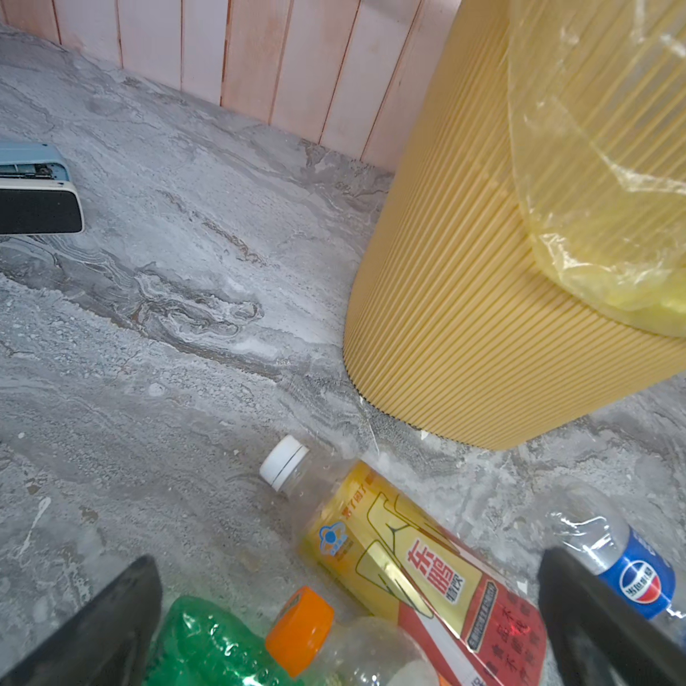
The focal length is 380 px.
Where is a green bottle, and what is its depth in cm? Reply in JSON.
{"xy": [210, 647], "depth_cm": 17.8}
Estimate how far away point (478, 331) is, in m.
0.23
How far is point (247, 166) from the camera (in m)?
0.44
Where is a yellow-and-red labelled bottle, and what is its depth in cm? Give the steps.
Position in the image: (418, 570)
Edge pixels: (368, 609), (440, 527)
Apparent span = √((440 − 368)² + (609 − 527)²) = 109 px
True span ≈ 5.7 cm
Depth = focal length × true span ÷ apparent span = 380 × 5.7 ÷ 109 = 19.9 cm
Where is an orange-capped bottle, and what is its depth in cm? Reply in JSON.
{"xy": [305, 629], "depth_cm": 16.9}
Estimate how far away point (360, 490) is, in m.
0.22
